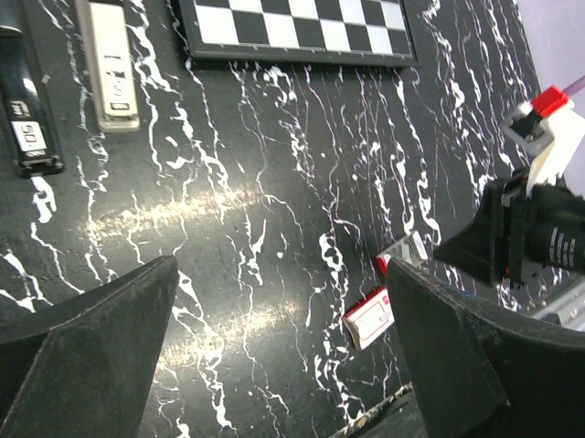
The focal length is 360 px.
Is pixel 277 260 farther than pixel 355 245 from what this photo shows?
No

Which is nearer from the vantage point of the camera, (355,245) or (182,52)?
(182,52)

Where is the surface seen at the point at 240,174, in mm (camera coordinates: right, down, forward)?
(-44, -47, 354)

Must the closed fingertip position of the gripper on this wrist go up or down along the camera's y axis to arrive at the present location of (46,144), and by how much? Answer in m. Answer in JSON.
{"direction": "up", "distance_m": 0.072}

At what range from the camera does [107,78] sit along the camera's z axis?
269 mm

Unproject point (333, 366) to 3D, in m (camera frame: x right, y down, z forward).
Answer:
(0.050, 0.153, 0.378)

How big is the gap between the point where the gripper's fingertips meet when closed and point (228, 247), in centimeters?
19.7

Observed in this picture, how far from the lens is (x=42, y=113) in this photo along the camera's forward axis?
24.8 cm

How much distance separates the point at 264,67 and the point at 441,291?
0.34m

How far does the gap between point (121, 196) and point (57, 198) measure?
4.6 centimetres

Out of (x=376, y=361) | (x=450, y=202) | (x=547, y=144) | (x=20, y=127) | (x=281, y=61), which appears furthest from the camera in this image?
(x=450, y=202)

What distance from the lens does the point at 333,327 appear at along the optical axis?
1.259 feet

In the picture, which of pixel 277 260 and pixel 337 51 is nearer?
pixel 277 260

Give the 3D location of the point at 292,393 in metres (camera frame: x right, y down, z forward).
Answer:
(0.006, 0.170, 0.351)

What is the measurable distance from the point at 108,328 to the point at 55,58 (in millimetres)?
291

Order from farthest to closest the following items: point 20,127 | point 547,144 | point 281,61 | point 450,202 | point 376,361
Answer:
point 450,202, point 376,361, point 281,61, point 547,144, point 20,127

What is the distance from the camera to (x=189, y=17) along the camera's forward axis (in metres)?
0.33

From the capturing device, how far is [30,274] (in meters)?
0.26

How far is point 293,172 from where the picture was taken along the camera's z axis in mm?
384

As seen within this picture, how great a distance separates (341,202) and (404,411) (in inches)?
10.23

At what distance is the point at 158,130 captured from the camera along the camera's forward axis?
321 mm

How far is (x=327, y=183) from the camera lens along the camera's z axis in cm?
40.4

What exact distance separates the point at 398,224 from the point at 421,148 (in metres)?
0.12

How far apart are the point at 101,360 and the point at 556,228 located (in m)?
0.32

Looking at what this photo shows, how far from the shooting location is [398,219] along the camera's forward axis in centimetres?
45.0

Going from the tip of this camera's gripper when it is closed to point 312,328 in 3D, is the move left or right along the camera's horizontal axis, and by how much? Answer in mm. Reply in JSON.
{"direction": "right", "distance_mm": 29}

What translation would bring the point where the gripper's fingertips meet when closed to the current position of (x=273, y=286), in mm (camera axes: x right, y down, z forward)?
(-10, 46, 207)
